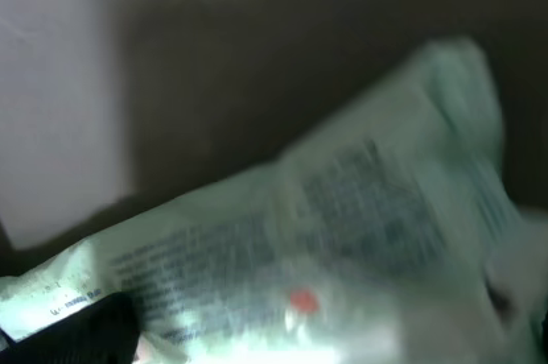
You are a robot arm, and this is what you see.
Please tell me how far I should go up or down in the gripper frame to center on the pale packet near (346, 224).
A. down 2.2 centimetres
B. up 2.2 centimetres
B
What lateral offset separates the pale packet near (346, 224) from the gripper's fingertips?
Right 0.3 centimetres
